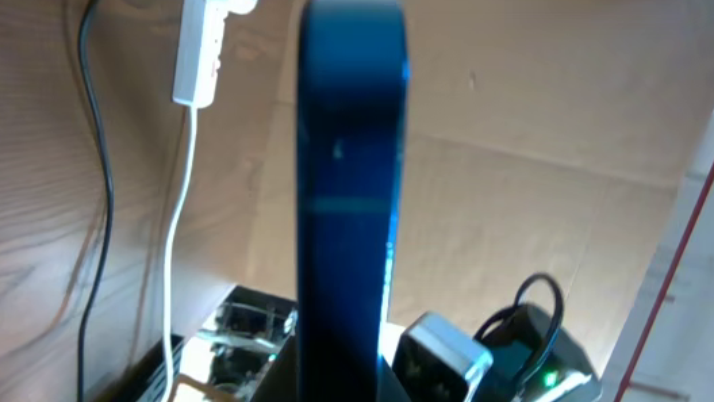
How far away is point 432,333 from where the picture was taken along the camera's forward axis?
0.732ft

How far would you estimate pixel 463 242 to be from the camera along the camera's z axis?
0.900 metres

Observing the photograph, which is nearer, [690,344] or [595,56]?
[595,56]

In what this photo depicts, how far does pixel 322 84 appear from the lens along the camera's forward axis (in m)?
0.048

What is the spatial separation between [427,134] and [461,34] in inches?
7.56

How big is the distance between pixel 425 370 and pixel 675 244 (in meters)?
3.247

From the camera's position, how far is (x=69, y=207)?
0.325m

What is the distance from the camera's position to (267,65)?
0.766 m

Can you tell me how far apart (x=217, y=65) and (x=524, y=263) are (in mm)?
699

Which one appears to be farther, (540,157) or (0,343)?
(540,157)

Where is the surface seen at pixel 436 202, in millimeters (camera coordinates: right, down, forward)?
(157, 3, 890)

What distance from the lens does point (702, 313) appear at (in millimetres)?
2891

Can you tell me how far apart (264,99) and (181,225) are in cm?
33.9

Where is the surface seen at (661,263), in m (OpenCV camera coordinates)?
(1.922, 0.393, 2.848)

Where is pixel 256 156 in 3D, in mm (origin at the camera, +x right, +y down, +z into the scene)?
(-197, -87, 848)

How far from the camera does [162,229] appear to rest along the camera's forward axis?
0.503 m

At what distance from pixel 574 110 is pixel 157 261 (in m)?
0.753

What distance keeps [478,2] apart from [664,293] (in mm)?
2870

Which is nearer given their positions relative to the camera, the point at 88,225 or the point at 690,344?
the point at 88,225

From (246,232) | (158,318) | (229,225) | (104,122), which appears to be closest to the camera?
(104,122)

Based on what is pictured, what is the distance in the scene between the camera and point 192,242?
61.0 cm

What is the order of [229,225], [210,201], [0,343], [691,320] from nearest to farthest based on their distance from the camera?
[0,343] → [210,201] → [229,225] → [691,320]

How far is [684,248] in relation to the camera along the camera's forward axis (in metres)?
2.815
